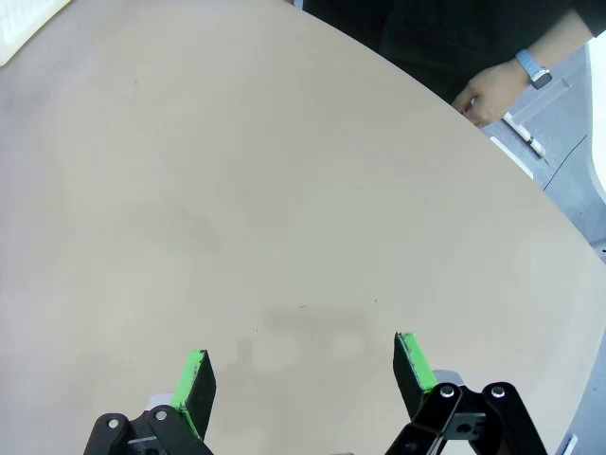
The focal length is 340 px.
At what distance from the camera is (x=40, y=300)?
9.11 inches

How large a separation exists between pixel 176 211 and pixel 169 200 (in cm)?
1.2

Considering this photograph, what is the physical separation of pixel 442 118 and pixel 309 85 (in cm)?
14.4

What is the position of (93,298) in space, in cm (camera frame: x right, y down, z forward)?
(-16.9, 5.2, 24.1)

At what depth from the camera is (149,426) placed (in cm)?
9.1

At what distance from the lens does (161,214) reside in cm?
26.3

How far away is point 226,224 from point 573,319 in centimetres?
40.4

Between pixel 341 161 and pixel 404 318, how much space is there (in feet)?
0.481

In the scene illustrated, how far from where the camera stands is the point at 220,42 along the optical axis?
0.996 feet

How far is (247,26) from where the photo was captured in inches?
12.31

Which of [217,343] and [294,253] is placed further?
[294,253]

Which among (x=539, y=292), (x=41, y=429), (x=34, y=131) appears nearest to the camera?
(x=41, y=429)

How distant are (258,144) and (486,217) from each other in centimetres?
23.3

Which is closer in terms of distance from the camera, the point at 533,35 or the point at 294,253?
the point at 294,253

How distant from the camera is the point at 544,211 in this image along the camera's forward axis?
0.330m

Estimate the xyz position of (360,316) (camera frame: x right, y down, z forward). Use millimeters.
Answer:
(49, 67, 272)

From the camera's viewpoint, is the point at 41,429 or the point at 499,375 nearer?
the point at 41,429

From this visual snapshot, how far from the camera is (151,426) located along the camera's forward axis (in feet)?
0.295

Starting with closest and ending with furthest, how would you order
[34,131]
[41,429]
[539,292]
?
[41,429] < [34,131] < [539,292]

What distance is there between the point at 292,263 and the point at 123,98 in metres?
0.220

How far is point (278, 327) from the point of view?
26.1 cm

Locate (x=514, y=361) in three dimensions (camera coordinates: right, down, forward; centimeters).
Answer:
(21.9, 13.0, 28.7)

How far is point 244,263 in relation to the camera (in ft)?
0.874
